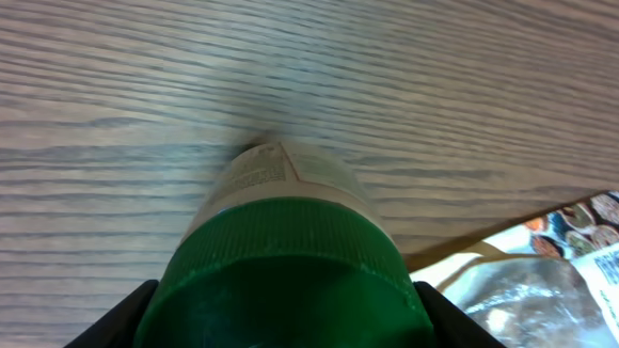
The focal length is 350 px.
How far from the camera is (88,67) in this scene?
0.156 m

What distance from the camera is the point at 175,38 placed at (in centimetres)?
16.0

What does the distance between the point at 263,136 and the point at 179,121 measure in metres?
0.041

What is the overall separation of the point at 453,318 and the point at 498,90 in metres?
0.158

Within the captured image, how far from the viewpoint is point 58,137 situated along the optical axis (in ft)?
0.521

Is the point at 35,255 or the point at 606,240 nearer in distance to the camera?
the point at 35,255

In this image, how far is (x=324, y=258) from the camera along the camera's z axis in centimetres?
7.1

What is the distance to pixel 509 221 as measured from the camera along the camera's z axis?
20.4 centimetres

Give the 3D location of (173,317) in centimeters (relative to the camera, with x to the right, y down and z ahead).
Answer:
(-2.8, 2.9, 6.9)

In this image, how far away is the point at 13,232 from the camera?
162mm

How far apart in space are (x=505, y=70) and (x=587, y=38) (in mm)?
51

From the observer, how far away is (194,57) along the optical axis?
163 millimetres

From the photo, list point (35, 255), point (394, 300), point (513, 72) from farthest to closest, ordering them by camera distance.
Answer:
point (513, 72), point (35, 255), point (394, 300)

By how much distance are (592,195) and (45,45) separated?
0.996 feet

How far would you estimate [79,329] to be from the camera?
0.175m

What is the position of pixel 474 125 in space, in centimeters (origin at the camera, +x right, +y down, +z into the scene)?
(9.0, -2.6, 19.1)

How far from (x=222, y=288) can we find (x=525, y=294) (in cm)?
17.4

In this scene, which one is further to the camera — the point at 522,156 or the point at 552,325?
the point at 522,156

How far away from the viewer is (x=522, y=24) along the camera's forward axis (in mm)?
187

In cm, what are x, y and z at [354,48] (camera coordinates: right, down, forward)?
(2.3, -6.3, 17.4)

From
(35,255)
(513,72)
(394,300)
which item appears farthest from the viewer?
(513,72)

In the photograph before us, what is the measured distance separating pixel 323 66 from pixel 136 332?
0.142 metres
